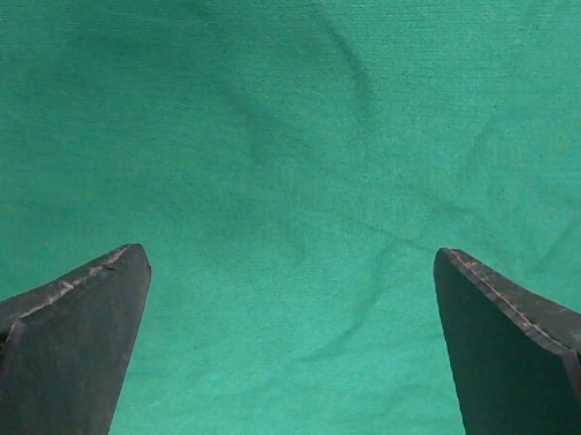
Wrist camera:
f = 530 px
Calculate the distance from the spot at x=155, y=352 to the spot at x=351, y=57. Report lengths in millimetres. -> 165mm
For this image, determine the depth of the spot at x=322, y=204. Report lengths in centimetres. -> 23.3cm
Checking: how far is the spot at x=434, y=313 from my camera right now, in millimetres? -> 267mm
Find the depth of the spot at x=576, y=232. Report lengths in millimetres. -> 255mm
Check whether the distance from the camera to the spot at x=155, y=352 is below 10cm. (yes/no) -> No
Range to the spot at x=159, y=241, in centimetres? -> 23.3cm
